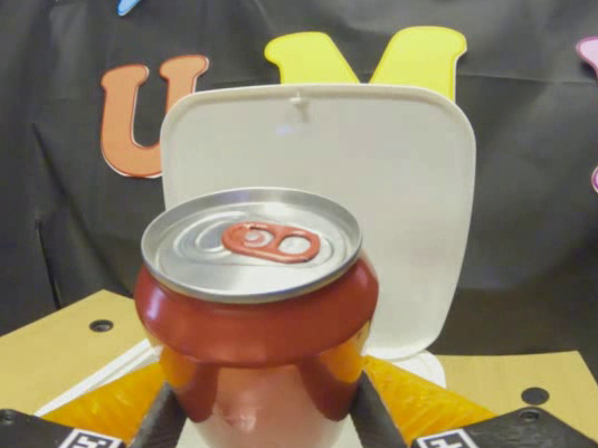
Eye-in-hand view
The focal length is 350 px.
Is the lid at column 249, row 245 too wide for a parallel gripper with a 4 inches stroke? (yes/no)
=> no
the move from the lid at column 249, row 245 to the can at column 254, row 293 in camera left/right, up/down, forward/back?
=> right: 0.1 inches, down: 0.4 inches and back: 0.6 inches
